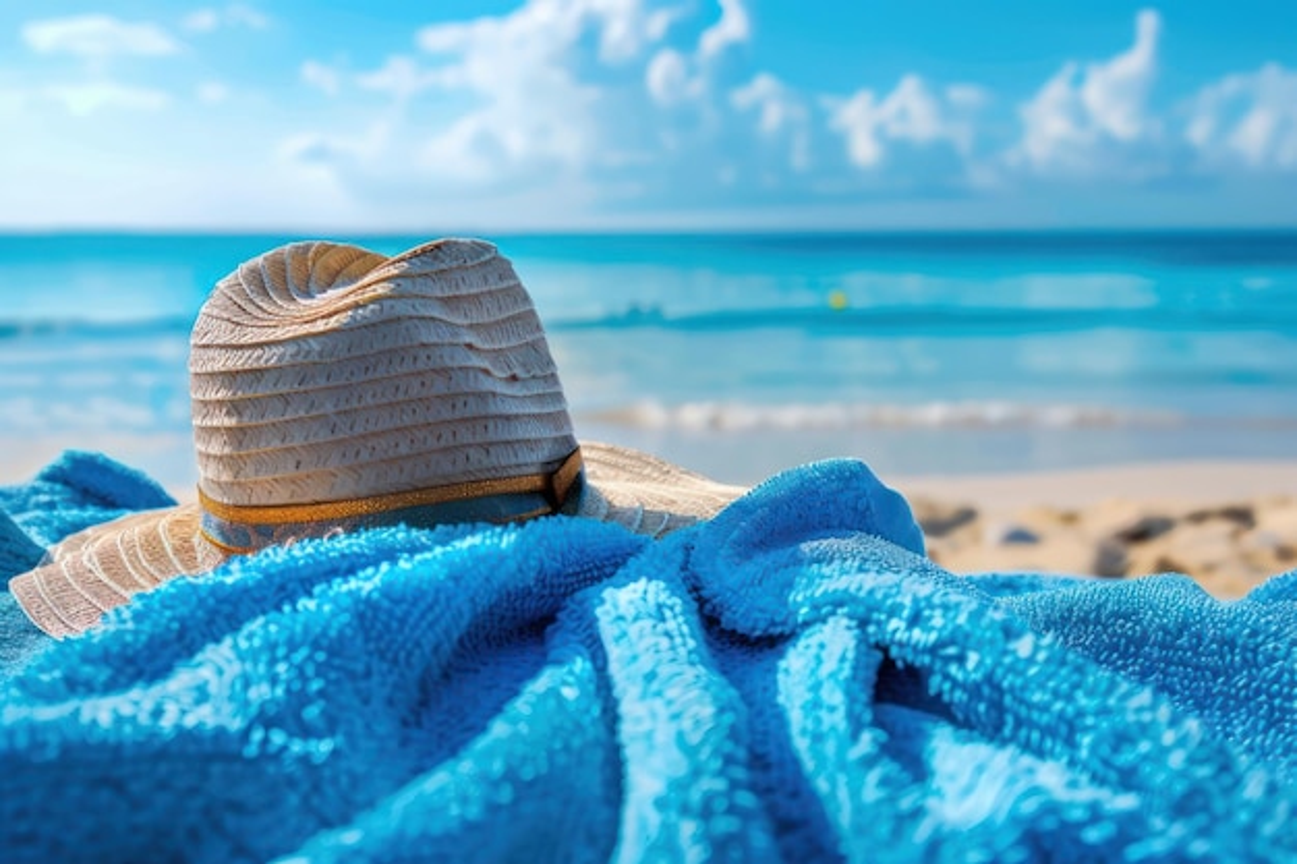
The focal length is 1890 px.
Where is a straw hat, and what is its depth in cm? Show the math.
Position in the image: (365, 421)
Opposite edges: (11, 583), (738, 490)
Size in the image = √((738 − 11)² + (583 − 490)²) = 733 px
True size ≈ 34.4 cm
Depth = focal length × true size / size in the image = 1890 × 34.4 / 733 = 88.7 cm
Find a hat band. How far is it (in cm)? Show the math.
Position in the image: (390, 510)
Opposite edges: (199, 527), (581, 485)
Size in the image = √((581 − 199)² + (527 − 485)²) = 384 px
True size ≈ 17.8 cm
Depth = focal length × true size / size in the image = 1890 × 17.8 / 384 = 87.6 cm
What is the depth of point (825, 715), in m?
0.655
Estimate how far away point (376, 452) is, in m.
0.860
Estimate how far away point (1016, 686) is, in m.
0.654
